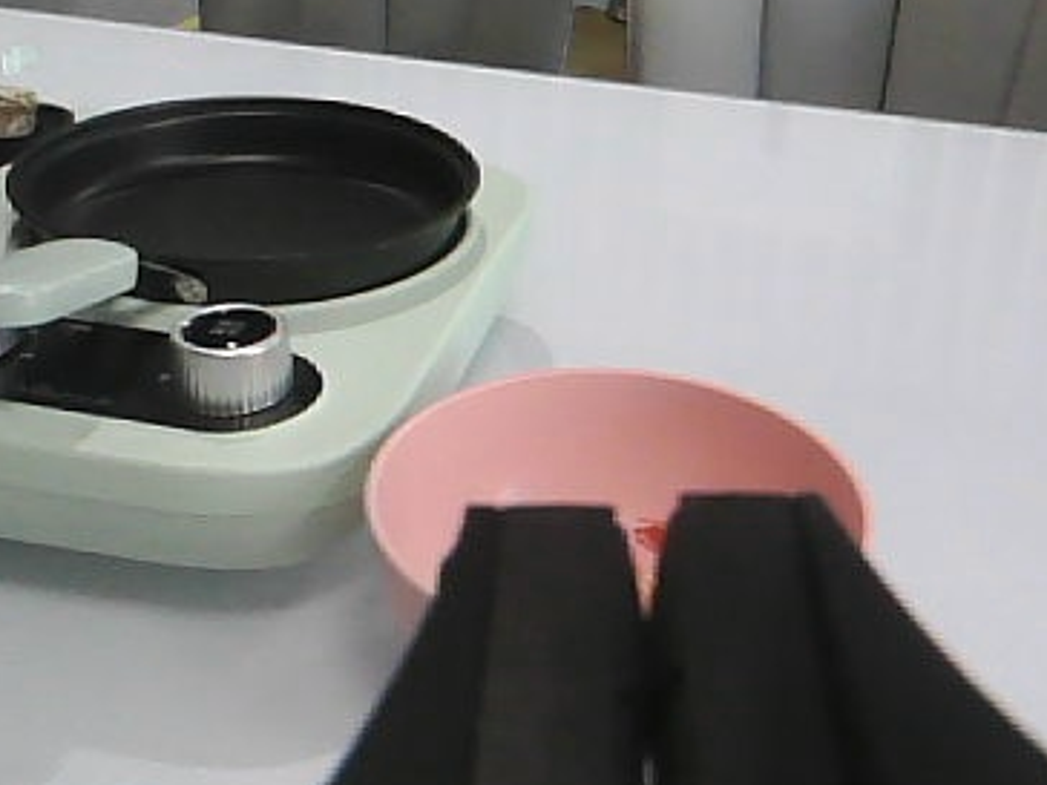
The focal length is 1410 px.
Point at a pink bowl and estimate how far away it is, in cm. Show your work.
Pixel: (631, 441)
Edge pixels: (366, 509), (834, 452)
Size in pixels = √((834 - 366)² + (509 - 452)²) = 471 px
True size ≈ 13.1 cm
Distance from the camera = focal length · true size / size in pixels = 1410 · 13.1 / 471 = 39.2 cm
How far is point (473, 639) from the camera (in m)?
0.093
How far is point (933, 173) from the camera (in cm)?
79.9
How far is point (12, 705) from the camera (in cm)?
36.6
